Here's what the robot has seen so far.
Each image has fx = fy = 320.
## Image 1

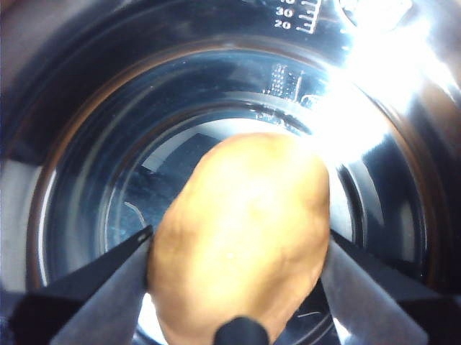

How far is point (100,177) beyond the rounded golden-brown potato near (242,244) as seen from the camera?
75 mm
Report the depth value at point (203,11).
122 mm
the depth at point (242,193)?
96 mm
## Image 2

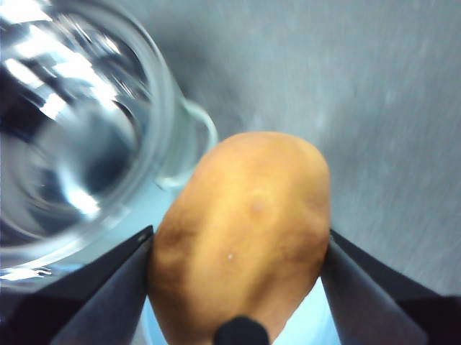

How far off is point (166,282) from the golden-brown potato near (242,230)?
28 mm
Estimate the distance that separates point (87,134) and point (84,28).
106 mm
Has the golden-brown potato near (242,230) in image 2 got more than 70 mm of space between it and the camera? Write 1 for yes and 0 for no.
1
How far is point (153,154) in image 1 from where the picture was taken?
181 mm
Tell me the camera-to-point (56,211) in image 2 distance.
292 mm
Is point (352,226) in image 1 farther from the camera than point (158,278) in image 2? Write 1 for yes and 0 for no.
1
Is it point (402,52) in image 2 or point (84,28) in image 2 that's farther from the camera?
point (402,52) in image 2
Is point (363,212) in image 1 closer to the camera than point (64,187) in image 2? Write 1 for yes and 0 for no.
1
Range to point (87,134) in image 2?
335 mm
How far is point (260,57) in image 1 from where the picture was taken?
146 mm
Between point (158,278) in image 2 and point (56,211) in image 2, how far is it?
236 mm
